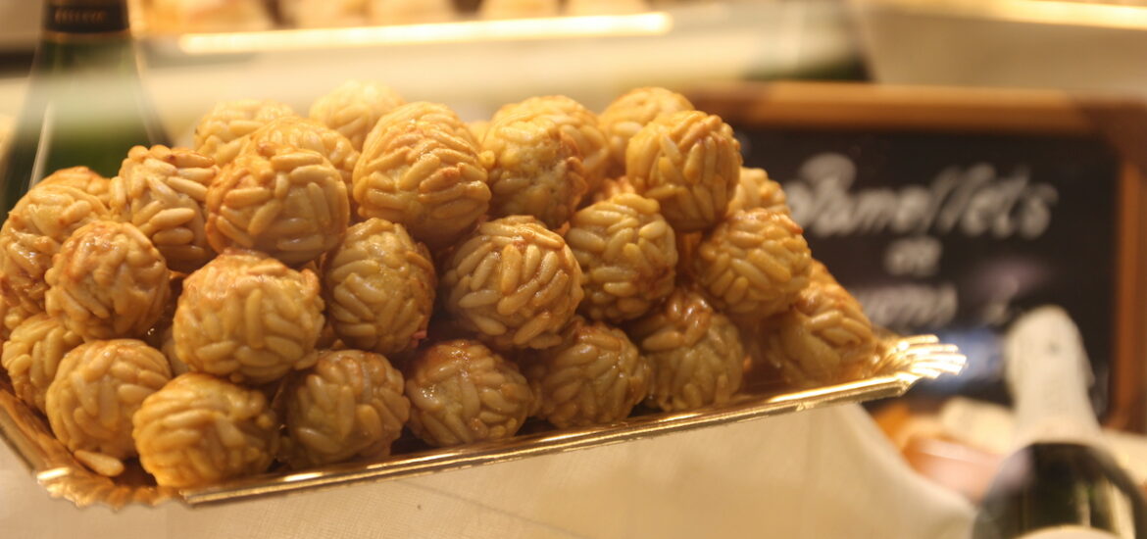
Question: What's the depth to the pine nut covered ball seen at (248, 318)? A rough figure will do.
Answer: Somewhere near 14 inches.

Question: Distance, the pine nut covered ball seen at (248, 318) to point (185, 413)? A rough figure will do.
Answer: Estimated: 1 inch.

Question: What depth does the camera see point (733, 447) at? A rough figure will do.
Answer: Maybe 17 inches.

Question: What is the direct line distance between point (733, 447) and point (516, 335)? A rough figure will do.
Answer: They're about 3 inches apart.

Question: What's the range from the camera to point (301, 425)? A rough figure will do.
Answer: It's roughly 15 inches from the lens.

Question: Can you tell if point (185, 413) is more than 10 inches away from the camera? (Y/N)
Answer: Y

